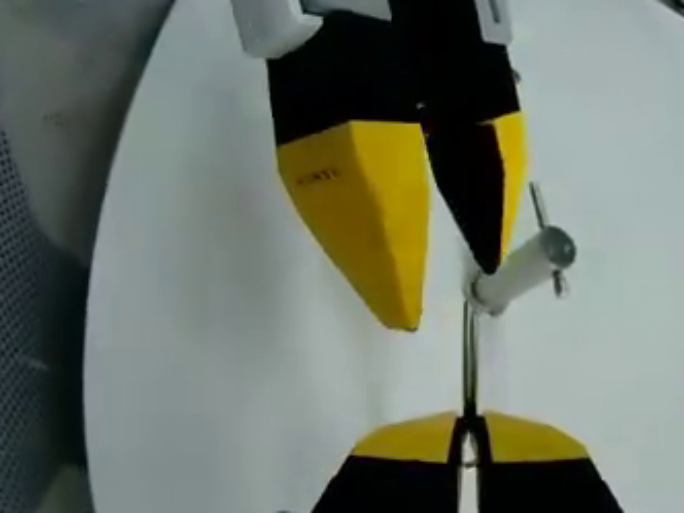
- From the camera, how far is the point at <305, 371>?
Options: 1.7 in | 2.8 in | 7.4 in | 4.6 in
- 7.4 in
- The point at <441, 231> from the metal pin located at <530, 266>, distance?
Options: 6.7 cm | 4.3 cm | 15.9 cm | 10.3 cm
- 6.7 cm
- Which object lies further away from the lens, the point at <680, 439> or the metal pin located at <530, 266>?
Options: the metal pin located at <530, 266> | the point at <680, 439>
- the point at <680, 439>
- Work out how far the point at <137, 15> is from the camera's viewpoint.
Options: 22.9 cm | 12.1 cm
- 22.9 cm
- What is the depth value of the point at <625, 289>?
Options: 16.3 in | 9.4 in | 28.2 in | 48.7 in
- 9.4 in
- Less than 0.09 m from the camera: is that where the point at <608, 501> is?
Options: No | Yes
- Yes
